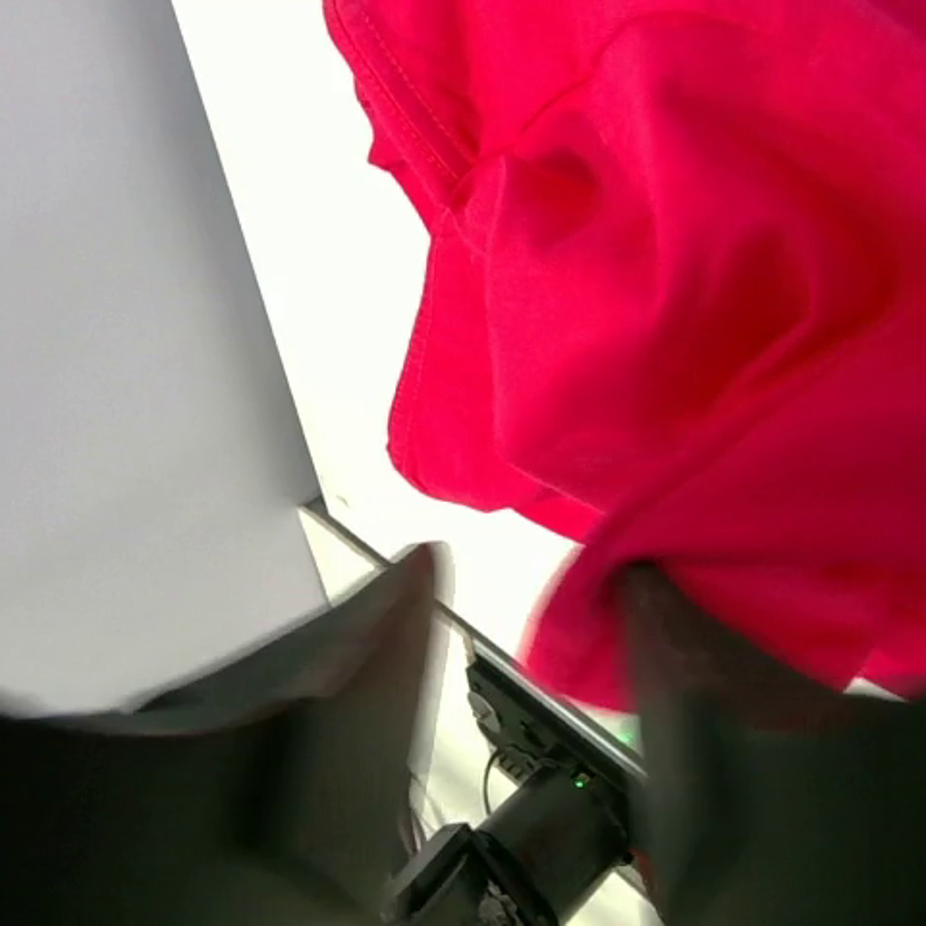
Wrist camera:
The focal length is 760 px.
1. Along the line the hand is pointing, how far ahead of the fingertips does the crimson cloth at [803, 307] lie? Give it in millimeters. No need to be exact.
Around 32 millimetres.
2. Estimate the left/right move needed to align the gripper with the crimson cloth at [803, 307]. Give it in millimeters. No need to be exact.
Right by 51 millimetres.
